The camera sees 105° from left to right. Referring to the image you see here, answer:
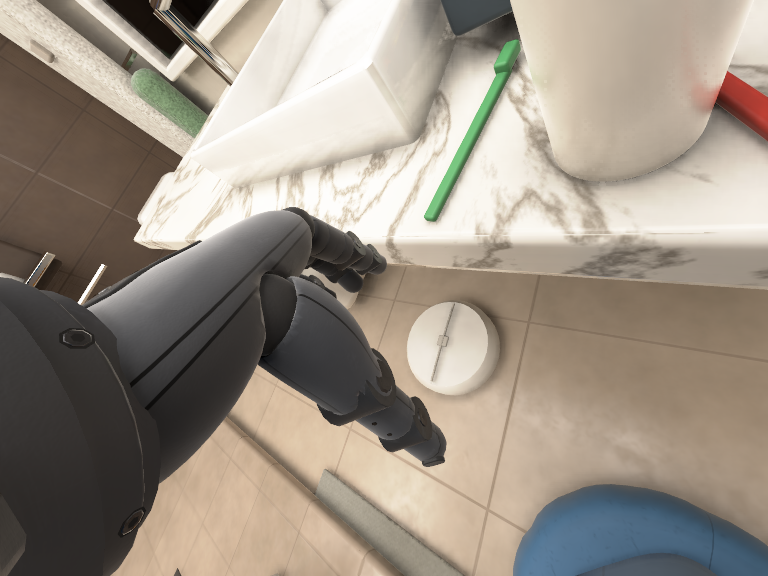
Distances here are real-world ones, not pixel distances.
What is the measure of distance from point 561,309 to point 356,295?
0.853 m

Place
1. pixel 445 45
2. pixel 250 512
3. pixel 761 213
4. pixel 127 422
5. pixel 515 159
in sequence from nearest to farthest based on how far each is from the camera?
pixel 127 422 < pixel 761 213 < pixel 515 159 < pixel 445 45 < pixel 250 512

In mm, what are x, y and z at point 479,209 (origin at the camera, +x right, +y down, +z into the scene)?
(76, -63, 237)

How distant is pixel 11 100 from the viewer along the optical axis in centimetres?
136.6

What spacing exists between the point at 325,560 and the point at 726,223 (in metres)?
1.369

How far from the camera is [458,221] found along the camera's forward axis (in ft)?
0.800

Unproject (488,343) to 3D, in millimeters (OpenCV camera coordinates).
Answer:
(358, 190, 1018)

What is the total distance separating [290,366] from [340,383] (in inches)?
0.69

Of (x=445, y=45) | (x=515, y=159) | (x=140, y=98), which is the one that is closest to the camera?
(x=515, y=159)

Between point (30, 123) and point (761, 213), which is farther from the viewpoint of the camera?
point (30, 123)

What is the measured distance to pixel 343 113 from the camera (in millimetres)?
315

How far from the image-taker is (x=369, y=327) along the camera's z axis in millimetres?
1445

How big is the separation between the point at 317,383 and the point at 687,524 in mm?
860

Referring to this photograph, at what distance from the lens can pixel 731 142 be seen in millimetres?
160

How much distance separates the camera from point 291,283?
9.2 centimetres

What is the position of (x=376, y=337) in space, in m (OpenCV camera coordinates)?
(-0.035, 0.233, 1.396)

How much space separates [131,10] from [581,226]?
1449 millimetres

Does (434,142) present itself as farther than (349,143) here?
No

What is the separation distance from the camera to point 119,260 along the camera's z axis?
1.707 metres

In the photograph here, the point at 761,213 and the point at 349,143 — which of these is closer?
the point at 761,213

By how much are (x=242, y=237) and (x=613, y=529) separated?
88.0 centimetres

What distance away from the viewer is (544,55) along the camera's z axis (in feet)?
0.455

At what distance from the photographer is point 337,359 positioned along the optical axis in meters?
0.091
